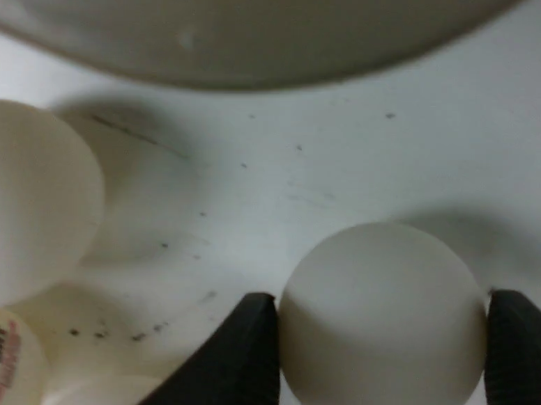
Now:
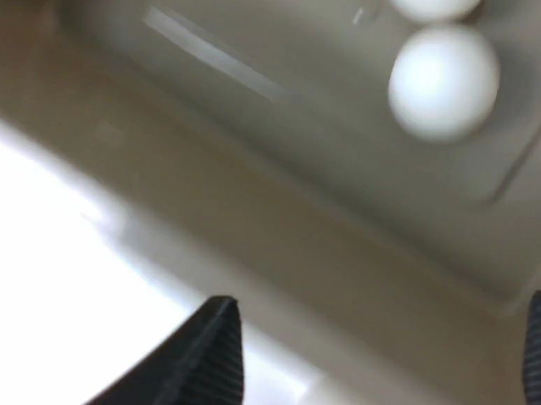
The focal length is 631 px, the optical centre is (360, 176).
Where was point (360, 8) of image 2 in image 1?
out of view
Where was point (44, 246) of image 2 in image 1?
out of view
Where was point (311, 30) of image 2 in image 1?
out of view
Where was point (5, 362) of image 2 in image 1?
out of view
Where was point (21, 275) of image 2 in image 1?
out of view
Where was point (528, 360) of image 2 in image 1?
on the gripper
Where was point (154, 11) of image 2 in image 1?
out of view
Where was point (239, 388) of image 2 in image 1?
on the gripper
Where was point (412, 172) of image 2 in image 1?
out of view
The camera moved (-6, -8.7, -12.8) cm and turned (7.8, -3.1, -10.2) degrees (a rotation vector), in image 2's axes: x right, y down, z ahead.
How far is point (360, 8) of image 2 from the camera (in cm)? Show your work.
In image 1: out of view, so can't triangulate
Estimated depth ≈ 26.6 cm
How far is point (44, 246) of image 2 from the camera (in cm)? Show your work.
In image 1: out of view, so can't triangulate
Estimated depth ≈ 28.6 cm
